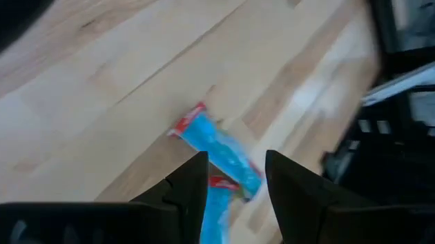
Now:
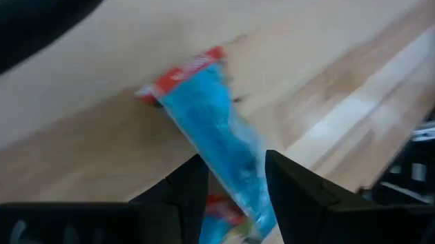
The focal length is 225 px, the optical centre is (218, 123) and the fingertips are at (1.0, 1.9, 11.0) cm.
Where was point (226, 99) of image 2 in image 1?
[212, 128]
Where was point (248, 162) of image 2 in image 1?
[232, 155]
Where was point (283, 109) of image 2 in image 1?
[250, 116]
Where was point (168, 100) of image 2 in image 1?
[185, 135]
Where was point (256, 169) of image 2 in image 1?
[238, 157]
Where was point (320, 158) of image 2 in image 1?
[285, 140]
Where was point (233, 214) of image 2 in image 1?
[230, 186]
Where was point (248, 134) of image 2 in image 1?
[227, 141]
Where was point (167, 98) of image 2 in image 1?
[184, 134]
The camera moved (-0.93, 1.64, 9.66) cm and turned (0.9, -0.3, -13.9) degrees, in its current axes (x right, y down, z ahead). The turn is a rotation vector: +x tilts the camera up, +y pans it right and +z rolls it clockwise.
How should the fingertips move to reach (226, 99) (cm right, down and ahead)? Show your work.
In image 1: (212, 128)
Lens distortion: small
Corrected for the turn = (212, 128) rotated by (-0.9, 0.3, 13.9) degrees = (212, 130)
Shift in y = 130 - 99 = 31 px
Pixels from centre = 130 - 123 = 7 px
Depth = (focal length * move down - pixels from centre * move ahead) / shift = (225 * 1.64 - 7 * 9.66) / 31 = (369 - 67.62) / 31 = 301.38 / 31 = 9.7 cm
Right of the camera = (x - centre x) * depth / focal length = (226 - 218) * 9.7 / 225 = 0.3 cm
Down from the camera = (y - centre y) * depth / focal length = (99 - 123) * 9.7 / 225 = -1.0 cm
Offset = (right, down, depth) - fingertips = (0.3, -1.0, 9.7) - (1.0, 1.9, 11.0) = (-0.7, -2.9, -1.3) cm
Would closing now pinch that exact spot? no
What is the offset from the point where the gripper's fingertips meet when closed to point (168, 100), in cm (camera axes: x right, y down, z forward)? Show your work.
In image 1: (185, 135)
Lens distortion: small
Corrected for the turn = (185, 135) rotated by (-0.9, 0.3, 13.9) degrees = (184, 130)
Shift in y = 130 - 100 = 30 px
Pixels from centre = 130 - 123 = 7 px
Depth = (focal length * move down - pixels from centre * move ahead) / shift = (225 * 1.64 - 7 * 9.66) / 30 = (369 - 67.62) / 30 = 301.38 / 30 = 10.0 cm
Right of the camera = (x - centre x) * depth / focal length = (168 - 218) * 10.0 / 225 = -2.2 cm
Down from the camera = (y - centre y) * depth / focal length = (100 - 123) * 10.0 / 225 = -1.0 cm
Offset = (right, down, depth) - fingertips = (-2.2, -1.0, 10.0) - (1.0, 1.9, 11.0) = (-3.2, -2.9, -1.0) cm
Would closing now pinch that exact spot? no
